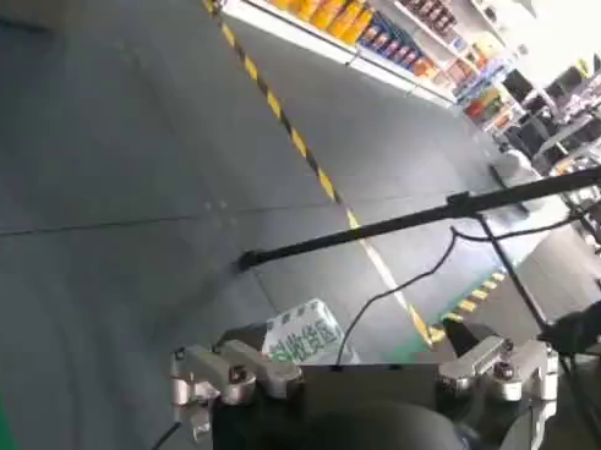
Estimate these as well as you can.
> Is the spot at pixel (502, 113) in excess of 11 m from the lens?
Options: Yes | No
No
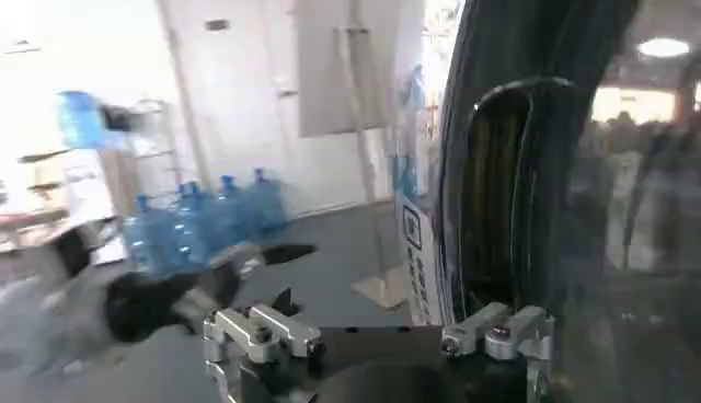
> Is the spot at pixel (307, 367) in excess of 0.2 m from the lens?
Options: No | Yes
No
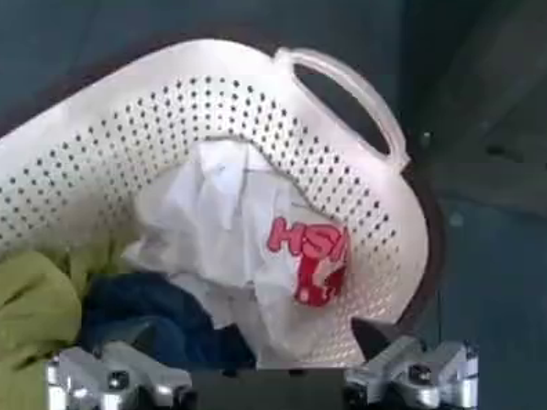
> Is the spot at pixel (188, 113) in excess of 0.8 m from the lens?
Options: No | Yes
No
